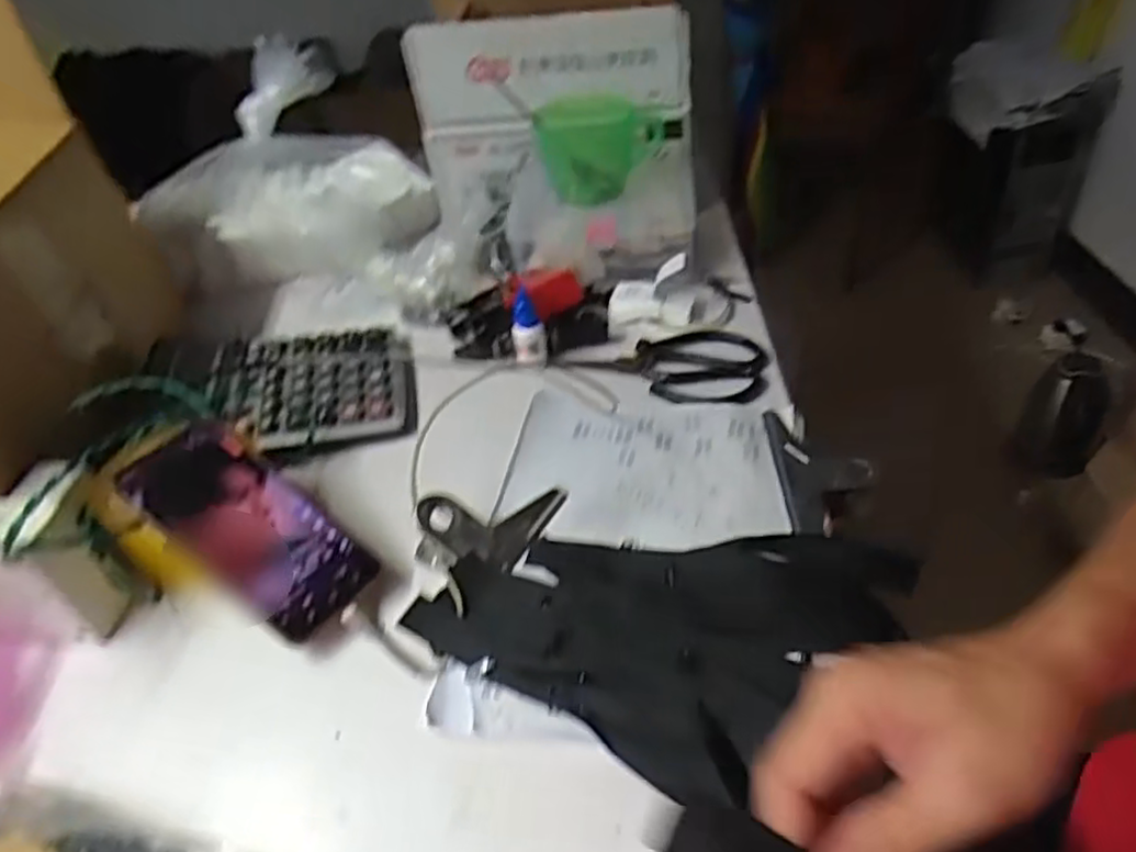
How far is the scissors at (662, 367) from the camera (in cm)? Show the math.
Edges: (553, 364), (769, 364)
Real span across the line of sight: about 18.6 cm
Span in pixels = 769 - 553 = 216 px
Focal length: about 770 px
Distance from the camera = focal length * real span / span in pixels = 770 * 18.6 / 216 = 66.3 cm
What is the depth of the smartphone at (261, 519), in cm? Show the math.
Edges: (154, 440), (341, 619)
Real span across the line of sight: about 16.5 cm
Span in pixels = sqrt((341 - 154)^2 + (619 - 440)^2) = 259 px
Distance from the camera = focal length * real span / span in pixels = 770 * 16.5 / 259 = 49.1 cm
